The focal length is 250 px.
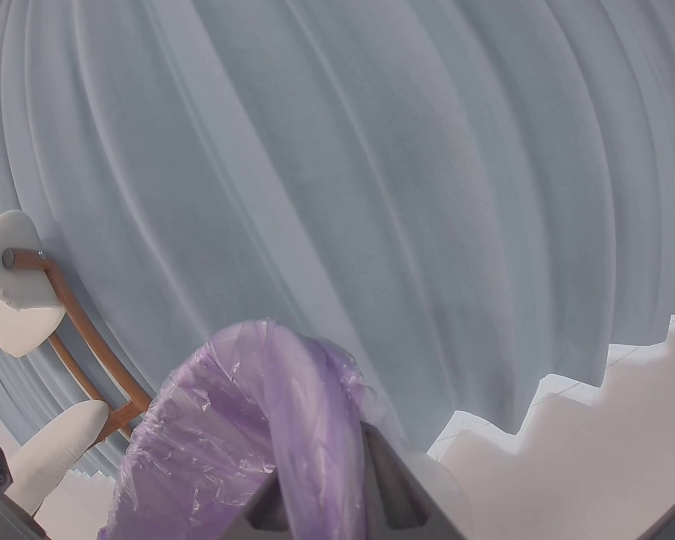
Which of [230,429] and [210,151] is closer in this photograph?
[230,429]

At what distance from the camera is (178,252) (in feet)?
0.993

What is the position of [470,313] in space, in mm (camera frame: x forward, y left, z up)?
(330, -189, -58)

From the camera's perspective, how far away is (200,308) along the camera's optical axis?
31.0 centimetres

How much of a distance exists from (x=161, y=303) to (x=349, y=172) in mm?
388

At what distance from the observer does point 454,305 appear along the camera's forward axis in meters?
0.346

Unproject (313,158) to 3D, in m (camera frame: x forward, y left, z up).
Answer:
(0.294, 0.028, 0.134)

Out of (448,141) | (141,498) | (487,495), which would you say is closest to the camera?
(141,498)

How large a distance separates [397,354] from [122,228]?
507mm

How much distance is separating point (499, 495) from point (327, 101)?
0.664 meters

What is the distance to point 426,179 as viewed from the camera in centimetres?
28.5

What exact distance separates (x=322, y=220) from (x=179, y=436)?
0.253 m

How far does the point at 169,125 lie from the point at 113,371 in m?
0.399

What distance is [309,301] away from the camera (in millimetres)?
334

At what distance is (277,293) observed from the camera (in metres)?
0.379

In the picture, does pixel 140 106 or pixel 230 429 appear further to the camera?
pixel 140 106

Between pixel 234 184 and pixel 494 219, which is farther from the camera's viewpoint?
pixel 234 184

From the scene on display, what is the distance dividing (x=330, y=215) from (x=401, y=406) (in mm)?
300

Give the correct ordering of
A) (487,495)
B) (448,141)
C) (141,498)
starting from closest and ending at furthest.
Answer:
1. (141,498)
2. (448,141)
3. (487,495)

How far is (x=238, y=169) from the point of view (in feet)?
0.964

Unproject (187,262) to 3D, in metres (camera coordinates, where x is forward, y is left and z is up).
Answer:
(0.309, 0.199, 0.014)

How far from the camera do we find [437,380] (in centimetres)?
40.1

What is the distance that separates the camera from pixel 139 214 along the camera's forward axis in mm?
279
